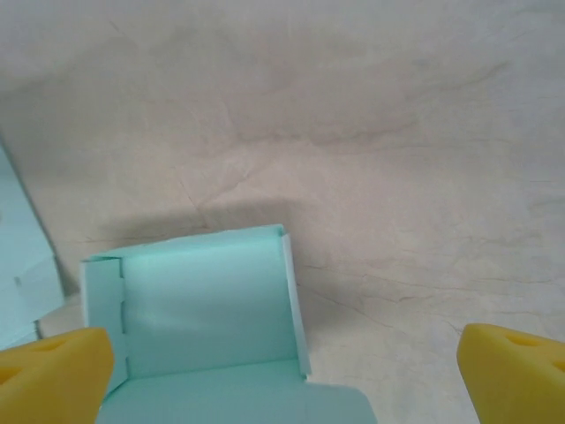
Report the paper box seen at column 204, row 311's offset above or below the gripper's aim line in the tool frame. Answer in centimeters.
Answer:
down by 12.4 centimeters
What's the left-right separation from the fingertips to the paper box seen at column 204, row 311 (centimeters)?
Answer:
left by 6.3 centimeters
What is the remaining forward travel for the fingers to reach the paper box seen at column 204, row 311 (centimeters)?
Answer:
15.0 centimeters
